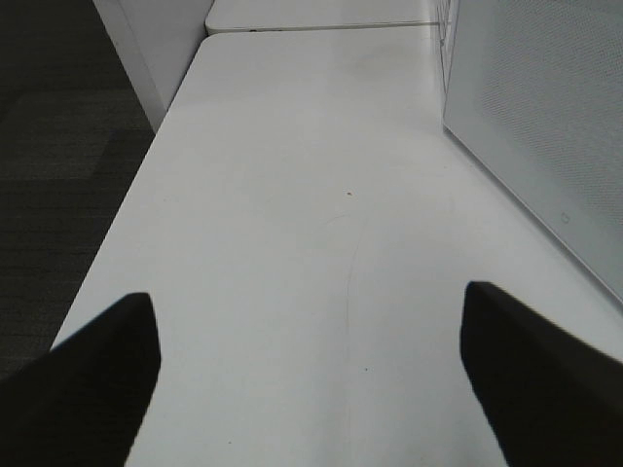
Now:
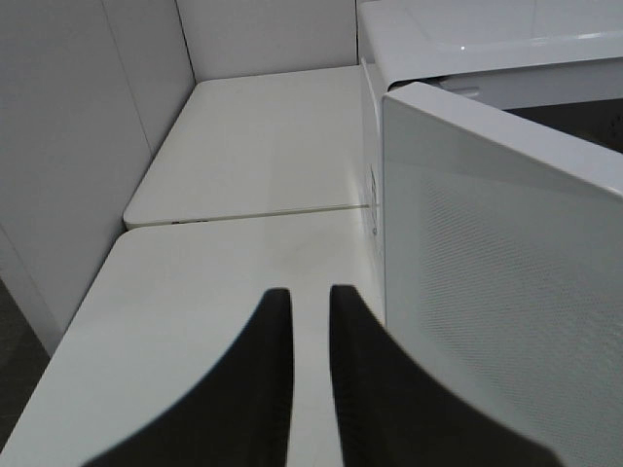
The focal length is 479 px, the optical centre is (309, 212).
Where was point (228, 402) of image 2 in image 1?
on the gripper
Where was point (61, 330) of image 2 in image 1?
[164, 108]
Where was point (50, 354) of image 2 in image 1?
[154, 129]
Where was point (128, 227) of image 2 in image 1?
[210, 32]
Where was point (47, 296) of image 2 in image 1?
[153, 75]
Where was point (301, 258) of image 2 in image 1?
[370, 67]
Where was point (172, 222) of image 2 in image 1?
[250, 29]
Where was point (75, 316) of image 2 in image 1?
[173, 100]
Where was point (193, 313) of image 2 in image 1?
[272, 105]
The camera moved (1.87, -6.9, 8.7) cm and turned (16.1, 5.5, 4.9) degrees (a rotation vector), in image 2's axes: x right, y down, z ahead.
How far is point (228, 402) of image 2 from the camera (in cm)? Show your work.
Match in image 1: it moves with the camera, so can't triangulate
Depth by eye ≈ 7.2 cm
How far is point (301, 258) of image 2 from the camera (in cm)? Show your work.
Match in image 1: (370, 67)
Lens distortion: small
Without the rotation = (370, 67) rotated by (-16.1, -5.5, -4.9) degrees = (315, 204)
Parallax in y = 204 - 258 = -54 px
Pixels from centre = 204 - 212 = -8 px
Depth = (focal length × move down - pixels from centre × move ahead) / parallax = (479 × (-6.9) - (-8) × 8.7) / (-54) = (-3305.1 - (-69.6)) / (-54) = -3235.5 / (-54) = 59.9 cm
